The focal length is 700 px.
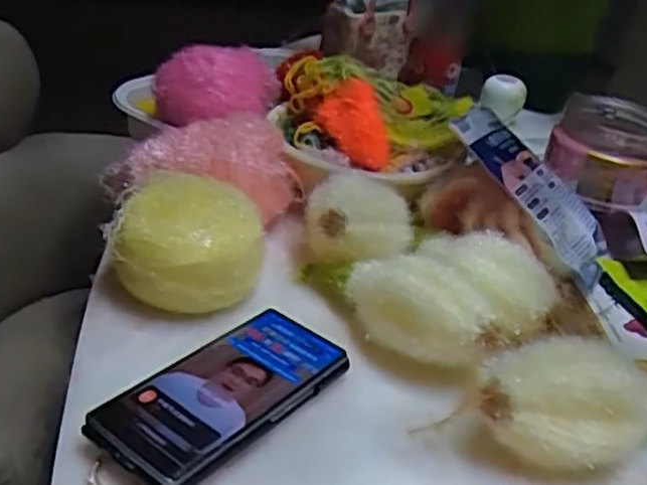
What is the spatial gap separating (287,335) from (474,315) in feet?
0.417

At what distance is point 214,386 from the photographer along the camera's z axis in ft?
1.404

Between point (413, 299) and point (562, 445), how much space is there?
128 millimetres

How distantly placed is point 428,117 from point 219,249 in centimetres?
30.5

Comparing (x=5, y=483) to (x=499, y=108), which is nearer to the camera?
(x=5, y=483)

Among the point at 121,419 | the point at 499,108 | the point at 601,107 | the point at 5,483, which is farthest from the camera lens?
the point at 499,108

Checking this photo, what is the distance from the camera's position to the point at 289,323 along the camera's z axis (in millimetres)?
500

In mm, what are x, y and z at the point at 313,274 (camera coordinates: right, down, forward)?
(-8, 25, 564)

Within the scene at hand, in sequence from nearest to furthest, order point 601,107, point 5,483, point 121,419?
point 121,419 < point 5,483 < point 601,107

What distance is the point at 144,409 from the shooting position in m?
0.406

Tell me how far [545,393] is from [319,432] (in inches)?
5.40

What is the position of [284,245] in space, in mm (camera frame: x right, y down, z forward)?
(-36, 2, 642)

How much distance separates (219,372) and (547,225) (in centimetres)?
28.8

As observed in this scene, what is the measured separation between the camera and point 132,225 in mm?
507

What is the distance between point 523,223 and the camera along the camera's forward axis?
58.7cm

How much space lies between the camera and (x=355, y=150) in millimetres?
627

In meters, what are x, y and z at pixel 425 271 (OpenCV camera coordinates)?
(0.070, 0.020, 0.485)

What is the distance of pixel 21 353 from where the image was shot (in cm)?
90.8

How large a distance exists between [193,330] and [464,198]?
0.886ft

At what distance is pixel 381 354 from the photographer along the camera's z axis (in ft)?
1.617

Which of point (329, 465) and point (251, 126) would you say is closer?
point (329, 465)

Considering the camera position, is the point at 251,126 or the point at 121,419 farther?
the point at 251,126

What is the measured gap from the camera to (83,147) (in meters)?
1.064
